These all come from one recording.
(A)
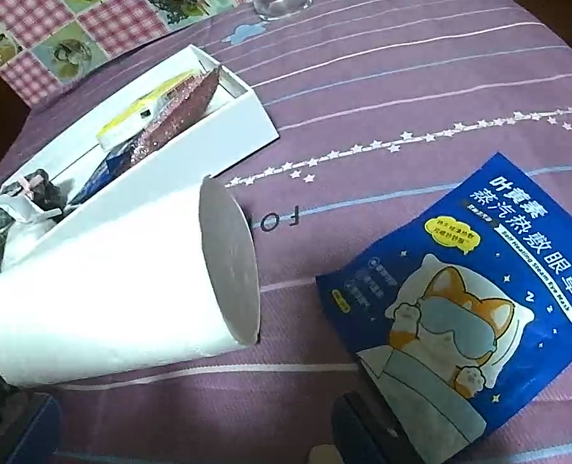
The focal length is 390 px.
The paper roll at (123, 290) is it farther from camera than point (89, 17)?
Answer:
No
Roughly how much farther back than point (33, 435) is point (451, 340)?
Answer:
About 2.6 inches
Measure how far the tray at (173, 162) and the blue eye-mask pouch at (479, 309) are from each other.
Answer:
About 7.5 inches
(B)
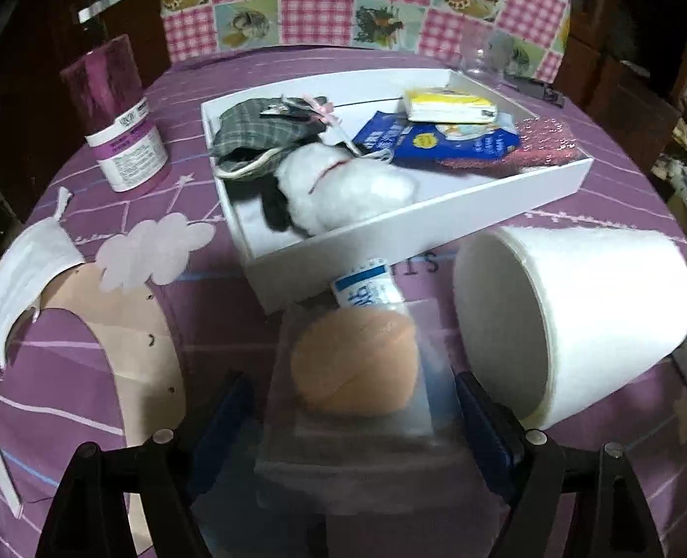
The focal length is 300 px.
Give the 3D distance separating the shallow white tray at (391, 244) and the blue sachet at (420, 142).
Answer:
About 4.0 inches
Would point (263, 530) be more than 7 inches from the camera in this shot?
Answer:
No
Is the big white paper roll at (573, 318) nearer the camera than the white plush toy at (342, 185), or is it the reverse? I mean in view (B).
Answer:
The big white paper roll
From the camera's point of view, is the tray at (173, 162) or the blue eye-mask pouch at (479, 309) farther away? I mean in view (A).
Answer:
The tray
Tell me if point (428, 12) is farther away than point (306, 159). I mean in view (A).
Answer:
Yes
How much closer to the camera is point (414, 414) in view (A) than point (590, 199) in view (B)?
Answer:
3.1 inches
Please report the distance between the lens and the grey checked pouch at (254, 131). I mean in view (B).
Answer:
About 5.0 inches
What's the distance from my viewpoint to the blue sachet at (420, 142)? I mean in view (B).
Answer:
About 7.4 inches
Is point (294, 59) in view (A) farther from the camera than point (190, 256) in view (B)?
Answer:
Yes
